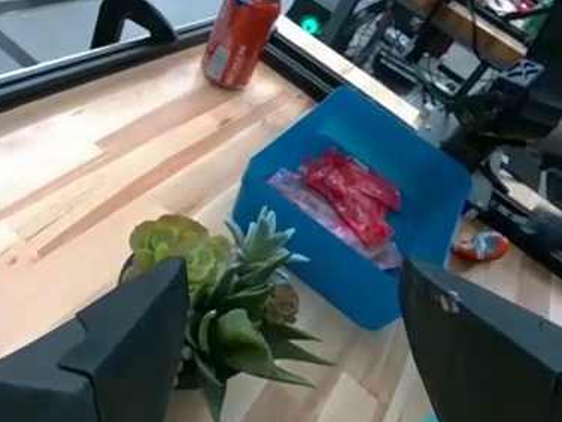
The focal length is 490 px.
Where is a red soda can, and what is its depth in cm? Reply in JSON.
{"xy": [249, 9], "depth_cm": 53.1}
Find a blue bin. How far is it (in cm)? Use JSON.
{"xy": [349, 124], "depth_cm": 59.6}
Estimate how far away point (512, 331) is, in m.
0.07
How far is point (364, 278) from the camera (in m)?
0.39
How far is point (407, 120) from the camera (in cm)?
75.4
